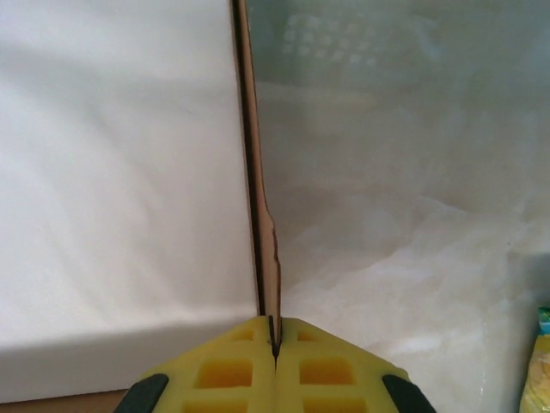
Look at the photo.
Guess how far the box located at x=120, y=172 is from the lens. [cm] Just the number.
12.3
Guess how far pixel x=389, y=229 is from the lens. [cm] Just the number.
13.4
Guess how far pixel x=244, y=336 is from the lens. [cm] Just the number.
8.0
